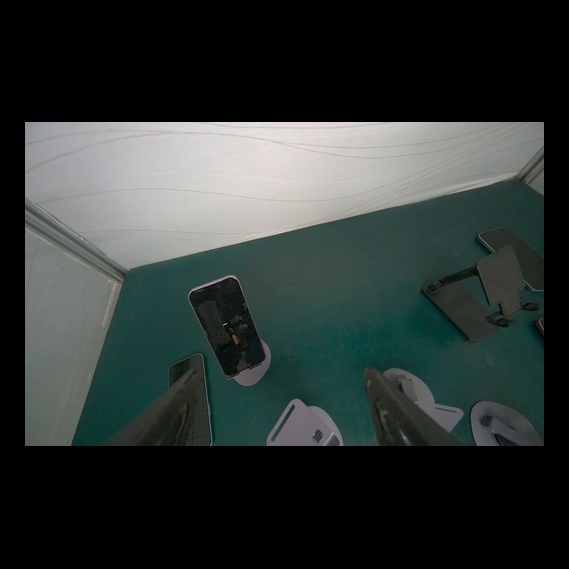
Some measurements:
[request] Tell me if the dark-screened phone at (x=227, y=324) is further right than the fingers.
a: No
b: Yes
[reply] a
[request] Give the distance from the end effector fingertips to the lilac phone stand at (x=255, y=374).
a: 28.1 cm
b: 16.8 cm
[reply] a
